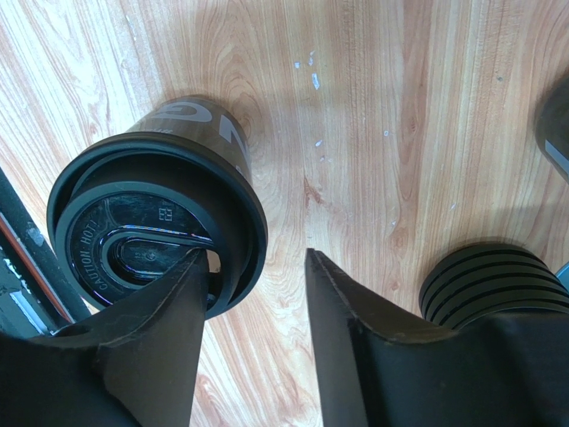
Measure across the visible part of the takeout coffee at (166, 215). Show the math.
True size ≈ 7.6 cm
Endpoints: (51, 244), (255, 193)
Size in the image = √((255 - 51)² + (244 - 193)²) = 210 px
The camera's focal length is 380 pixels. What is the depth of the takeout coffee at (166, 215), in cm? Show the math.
Distance = focal length · true size / size in the image = 380 · 7.6 / 210 = 13.8 cm
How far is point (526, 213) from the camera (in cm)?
25.9
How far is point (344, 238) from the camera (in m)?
0.277
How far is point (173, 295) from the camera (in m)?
0.096
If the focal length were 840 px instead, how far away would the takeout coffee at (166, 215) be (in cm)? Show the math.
Distance = focal length · true size / size in the image = 840 · 7.6 / 210 = 30.4 cm
